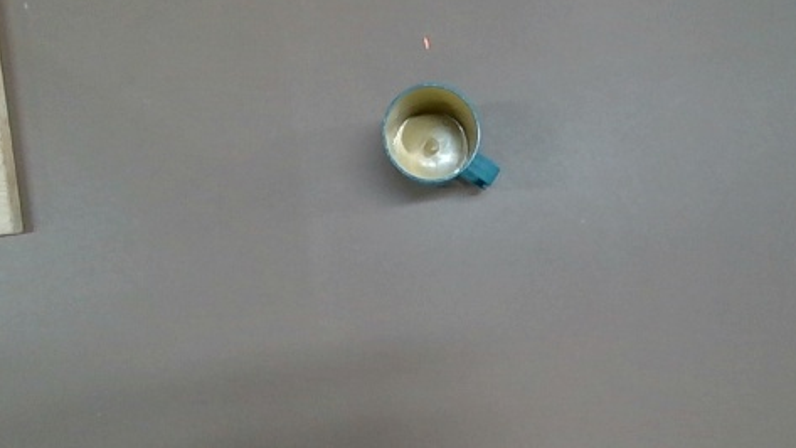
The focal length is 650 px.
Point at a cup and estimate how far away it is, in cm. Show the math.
Pixel: (431, 130)
Opposite edges: (413, 86), (450, 180)
Size in the image = sqrt((450 - 413)^2 + (180 - 86)^2) = 101 px
Real size: about 9.7 cm
Distance = focal length * real size / size in the image = 650 * 9.7 / 101 = 62.4 cm
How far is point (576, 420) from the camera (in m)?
0.645
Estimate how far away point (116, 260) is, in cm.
63.9
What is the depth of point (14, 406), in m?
0.640
